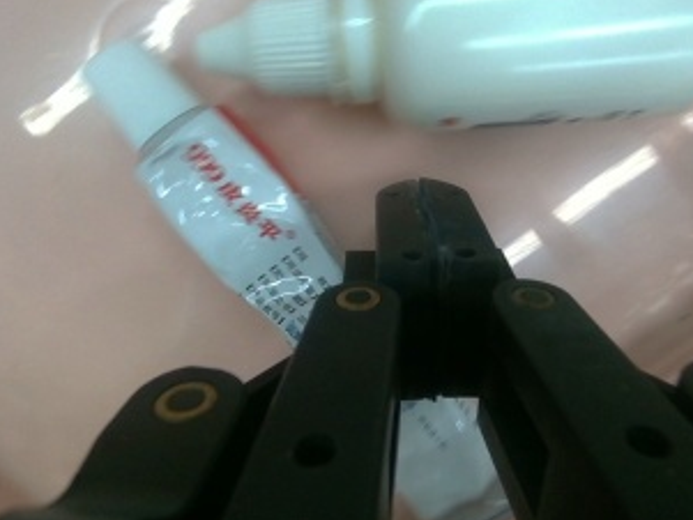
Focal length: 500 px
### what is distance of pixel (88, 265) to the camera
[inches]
4.6 inches

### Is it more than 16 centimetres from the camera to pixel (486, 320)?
no

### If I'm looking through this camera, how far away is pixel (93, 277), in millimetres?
116 millimetres

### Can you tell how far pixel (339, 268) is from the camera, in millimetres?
95 millimetres

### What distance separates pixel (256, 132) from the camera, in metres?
0.106 metres

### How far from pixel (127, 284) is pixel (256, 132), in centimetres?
4.5 centimetres

